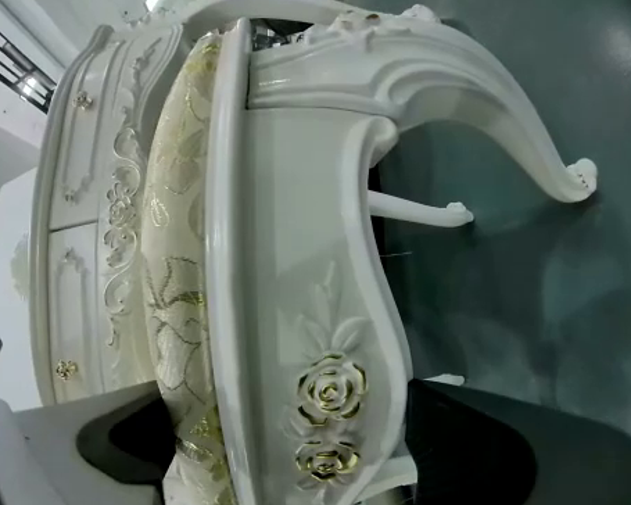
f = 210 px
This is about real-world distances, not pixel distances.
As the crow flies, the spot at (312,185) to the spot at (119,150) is 0.303 m.
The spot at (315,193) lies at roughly 0.086 m from the camera.
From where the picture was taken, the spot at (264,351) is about 0.073 m away.
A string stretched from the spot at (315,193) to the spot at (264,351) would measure 0.066 m.
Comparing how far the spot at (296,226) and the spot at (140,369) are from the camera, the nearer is the spot at (296,226).
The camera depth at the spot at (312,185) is 0.086 m.
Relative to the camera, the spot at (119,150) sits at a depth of 0.201 m.
